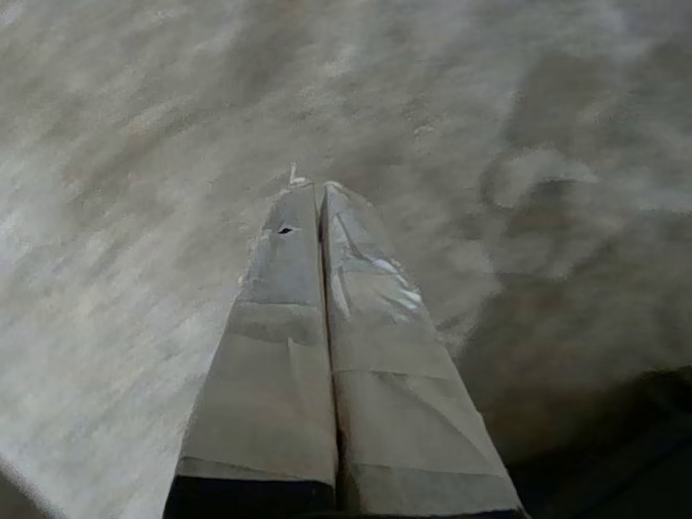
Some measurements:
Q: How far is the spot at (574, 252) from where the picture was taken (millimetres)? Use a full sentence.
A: The spot at (574, 252) lies at roughly 543 millimetres from the camera.
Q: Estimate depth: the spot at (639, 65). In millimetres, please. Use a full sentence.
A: The spot at (639, 65) is at a depth of 516 millimetres.
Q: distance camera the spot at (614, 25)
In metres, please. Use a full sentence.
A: From the lens, the spot at (614, 25) is about 0.51 metres away.
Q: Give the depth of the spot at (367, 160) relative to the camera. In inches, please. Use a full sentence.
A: The spot at (367, 160) lies at roughly 20 inches from the camera.
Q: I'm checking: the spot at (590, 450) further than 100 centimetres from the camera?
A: nope
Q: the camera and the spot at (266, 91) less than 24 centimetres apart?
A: nope
